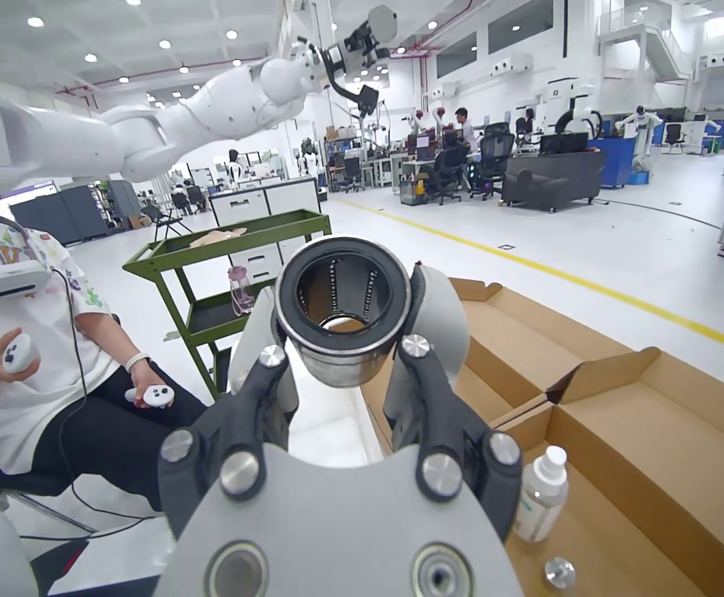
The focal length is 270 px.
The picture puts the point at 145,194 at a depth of 5.19 meters.
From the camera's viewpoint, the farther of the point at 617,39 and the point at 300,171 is the point at 300,171.
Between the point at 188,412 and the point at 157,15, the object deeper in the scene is the point at 157,15.
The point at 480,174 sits 4.14 meters from the camera.
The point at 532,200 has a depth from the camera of 3.19 meters.
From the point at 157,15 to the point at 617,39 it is 6.74 meters.
